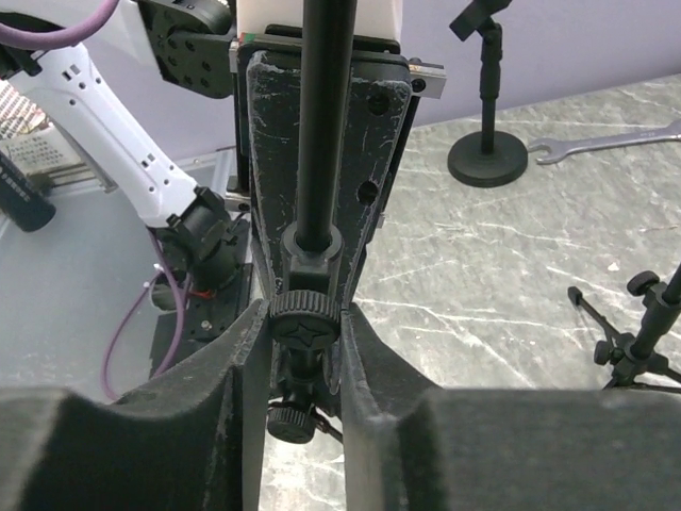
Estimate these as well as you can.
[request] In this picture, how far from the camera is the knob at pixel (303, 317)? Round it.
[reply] 13 centimeters
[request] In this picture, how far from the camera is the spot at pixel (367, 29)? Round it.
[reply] 16 centimeters
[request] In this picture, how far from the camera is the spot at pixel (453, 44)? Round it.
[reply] 70 centimeters
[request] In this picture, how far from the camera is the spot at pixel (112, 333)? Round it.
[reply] 62 centimeters
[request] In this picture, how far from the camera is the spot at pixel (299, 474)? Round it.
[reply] 46 centimeters
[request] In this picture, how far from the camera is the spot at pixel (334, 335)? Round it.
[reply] 14 centimeters
